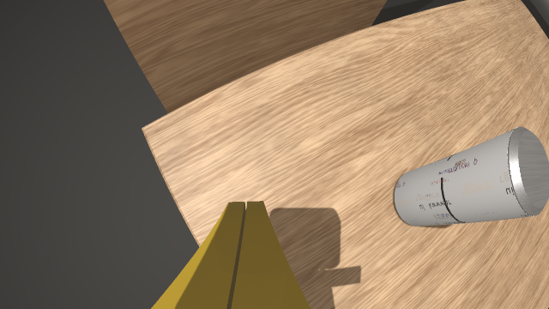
[INFO] 3D dist the can located at x=478, y=184 to the surface at x=41, y=271: 141 cm.
[INFO] 3D dist the surface at x=105, y=98 to the surface at x=539, y=211: 131 cm.
[INFO] 3D dist the surface at x=122, y=57 to the surface at x=371, y=74: 121 cm.
[INFO] 3D dist the surface at x=8, y=203 to the surface at x=118, y=291: 75 cm.
[INFO] the surface at x=539, y=211 z distance from camera: 9 cm.
[INFO] the can located at x=478, y=184-to-surface at x=371, y=74 depth gap: 13 cm.
